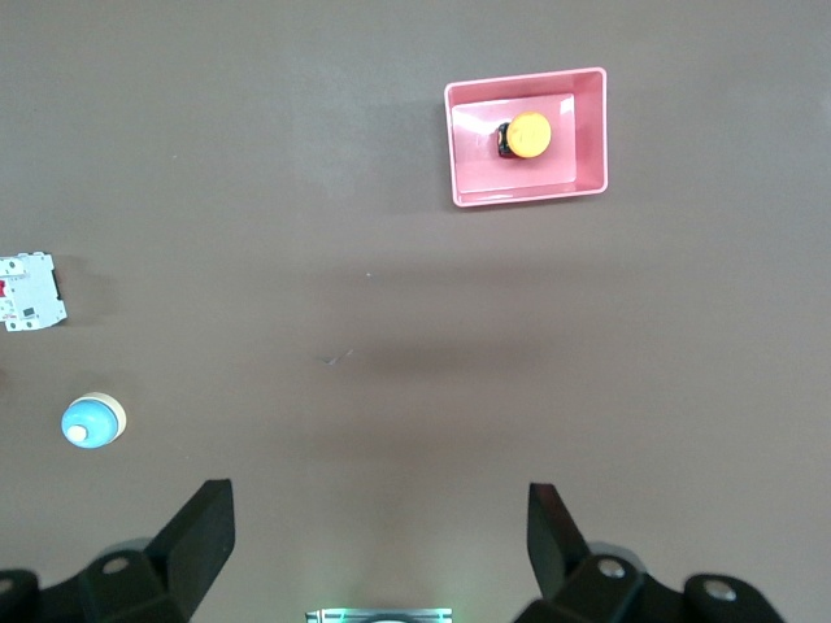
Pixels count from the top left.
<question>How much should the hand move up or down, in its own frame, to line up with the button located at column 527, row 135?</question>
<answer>Move the gripper 18.4 cm up.</answer>
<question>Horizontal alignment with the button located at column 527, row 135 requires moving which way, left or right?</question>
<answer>I'd say right.</answer>
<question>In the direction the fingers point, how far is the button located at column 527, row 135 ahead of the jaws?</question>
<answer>About 30.2 cm, forward only.</answer>
